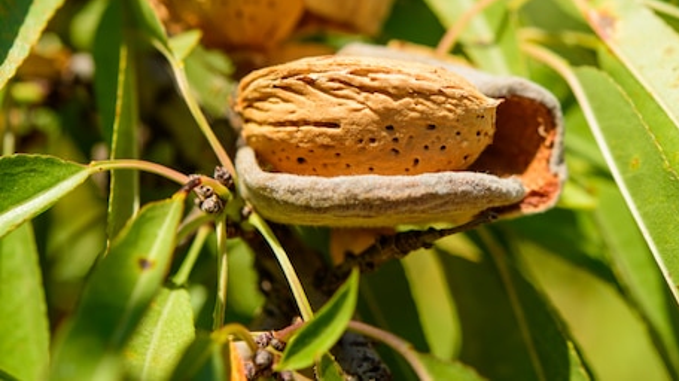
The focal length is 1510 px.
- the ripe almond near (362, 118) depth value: 18 centimetres
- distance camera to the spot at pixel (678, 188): 19 centimetres
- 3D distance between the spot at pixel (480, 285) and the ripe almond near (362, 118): 6 centimetres
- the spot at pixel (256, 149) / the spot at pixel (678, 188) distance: 5 centimetres
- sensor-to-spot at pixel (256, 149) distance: 19 centimetres
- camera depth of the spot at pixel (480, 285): 23 centimetres
